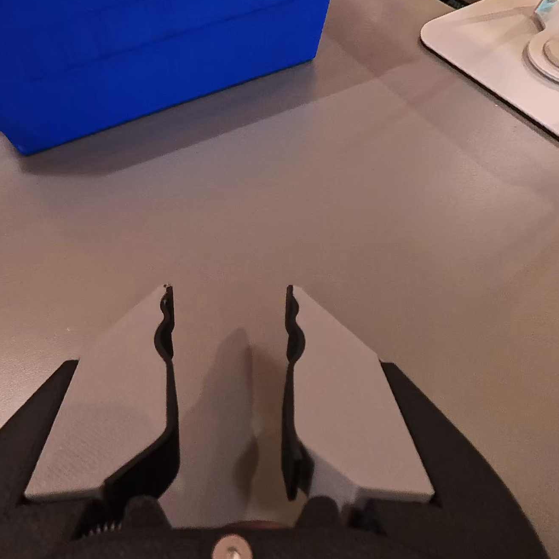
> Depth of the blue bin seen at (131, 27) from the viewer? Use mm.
approximately 234 mm
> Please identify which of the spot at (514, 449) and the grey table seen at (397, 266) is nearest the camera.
the spot at (514, 449)
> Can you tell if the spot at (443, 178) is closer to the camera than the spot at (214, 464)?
no
